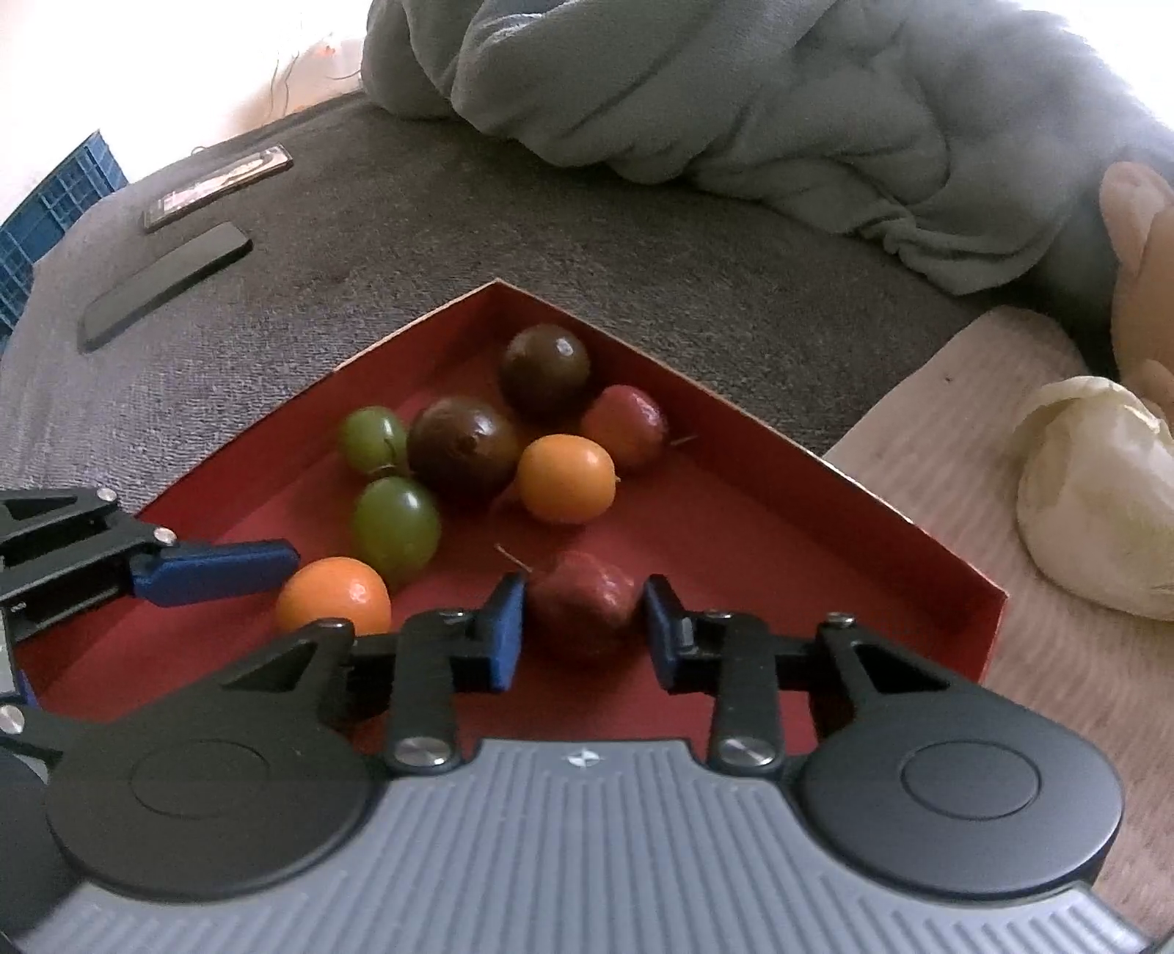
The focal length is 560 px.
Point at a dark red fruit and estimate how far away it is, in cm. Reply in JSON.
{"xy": [582, 613], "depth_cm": 12.7}
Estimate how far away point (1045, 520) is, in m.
0.16
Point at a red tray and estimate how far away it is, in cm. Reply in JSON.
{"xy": [841, 485], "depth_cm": 16.0}
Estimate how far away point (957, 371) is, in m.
0.24
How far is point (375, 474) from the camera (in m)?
0.19
